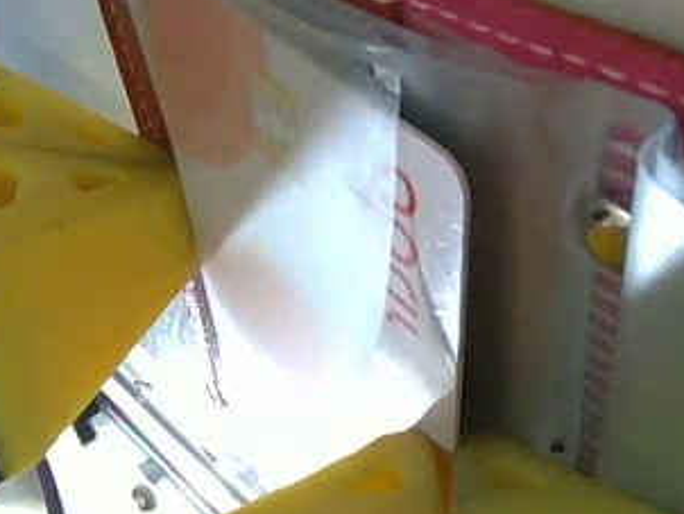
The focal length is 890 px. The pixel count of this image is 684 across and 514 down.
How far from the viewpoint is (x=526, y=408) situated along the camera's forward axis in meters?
0.086

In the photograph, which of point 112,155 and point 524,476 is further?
point 112,155

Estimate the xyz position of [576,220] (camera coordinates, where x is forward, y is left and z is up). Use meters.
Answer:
(0.067, -0.018, 0.003)

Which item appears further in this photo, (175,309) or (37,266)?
(175,309)

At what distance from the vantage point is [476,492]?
0.078m

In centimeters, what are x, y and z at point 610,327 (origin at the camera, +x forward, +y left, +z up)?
(7.0, -2.1, -0.6)

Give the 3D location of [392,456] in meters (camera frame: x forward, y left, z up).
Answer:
(0.086, -0.005, -0.019)

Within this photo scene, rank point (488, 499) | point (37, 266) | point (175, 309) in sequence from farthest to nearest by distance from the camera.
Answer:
point (175, 309)
point (37, 266)
point (488, 499)

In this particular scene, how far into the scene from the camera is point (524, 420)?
0.087 meters

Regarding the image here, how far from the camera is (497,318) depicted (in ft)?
0.270

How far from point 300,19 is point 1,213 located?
4.8 cm

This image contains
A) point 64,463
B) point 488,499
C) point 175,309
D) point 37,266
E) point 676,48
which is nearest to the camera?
point 676,48

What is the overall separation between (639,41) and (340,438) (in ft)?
0.248

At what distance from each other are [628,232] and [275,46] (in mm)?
37

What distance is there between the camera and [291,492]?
0.264 ft

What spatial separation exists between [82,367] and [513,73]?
74 millimetres

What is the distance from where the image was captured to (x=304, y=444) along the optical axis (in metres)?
0.134

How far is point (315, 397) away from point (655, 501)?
54mm

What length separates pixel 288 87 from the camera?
0.083 meters

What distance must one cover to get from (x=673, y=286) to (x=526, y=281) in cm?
1.7

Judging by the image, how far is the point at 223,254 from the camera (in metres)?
0.122

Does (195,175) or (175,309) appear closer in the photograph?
(195,175)

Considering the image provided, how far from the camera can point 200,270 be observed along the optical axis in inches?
5.23
